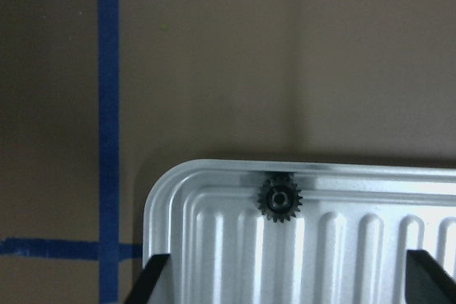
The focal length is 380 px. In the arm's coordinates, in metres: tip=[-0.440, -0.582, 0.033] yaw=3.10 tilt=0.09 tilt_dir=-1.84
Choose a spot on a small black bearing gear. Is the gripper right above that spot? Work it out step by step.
Small black bearing gear: at (279, 198)
Spot straight below the gripper: (280, 236)
Gap right in the picture ≈ -0.001 m
Gap up in the picture ≈ 0.021 m
Picture right, in the arm's axes = (cos(yaw), sin(yaw)) = (cos(3.10), sin(3.10)) = (-0.999, 0.042)
Picture up, in the arm's axes = (-sin(yaw), cos(yaw)) = (-0.042, -0.999)
Move = gap right × picture right + gap up × picture up = -0.001 × (-0.999, 0.042) + 0.021 × (-0.042, -0.999) = (0.000, -0.021) m
Goal = tip + move = (-0.440, -0.582) + (0.000, -0.021) = (-0.440, -0.603) m
Distance to move = √(0.000² + (-0.021)²) = 0.021 m
Lined up (within 0.02 m)? 0.021 ≥ 0.02, so no
